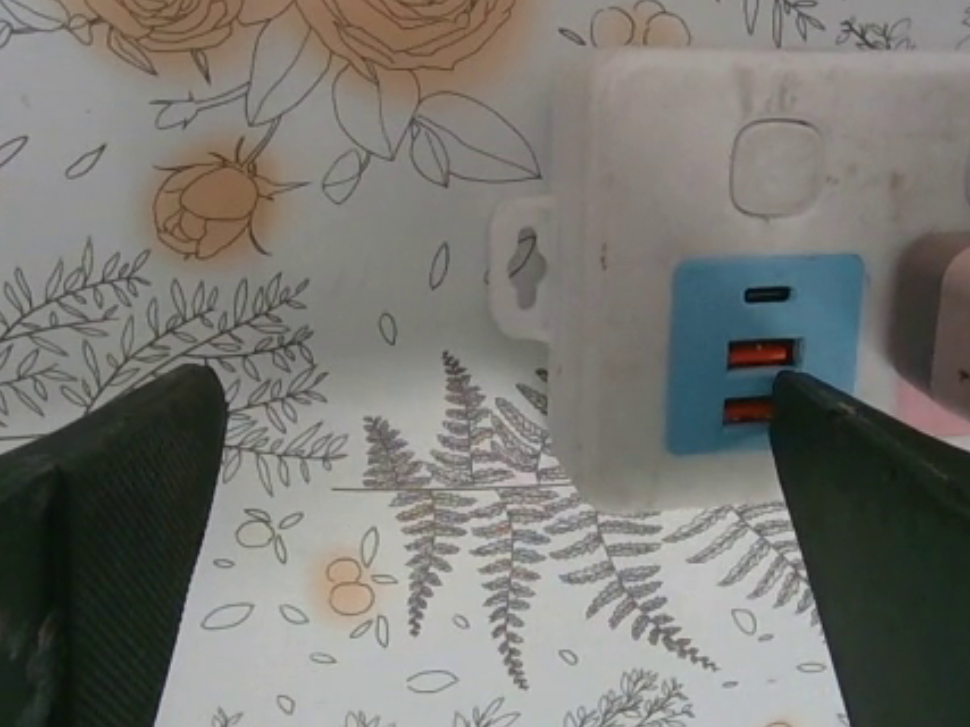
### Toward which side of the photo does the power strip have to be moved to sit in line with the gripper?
Left.

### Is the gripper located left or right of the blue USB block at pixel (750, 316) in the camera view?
Left.

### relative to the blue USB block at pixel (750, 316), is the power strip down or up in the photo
Up.

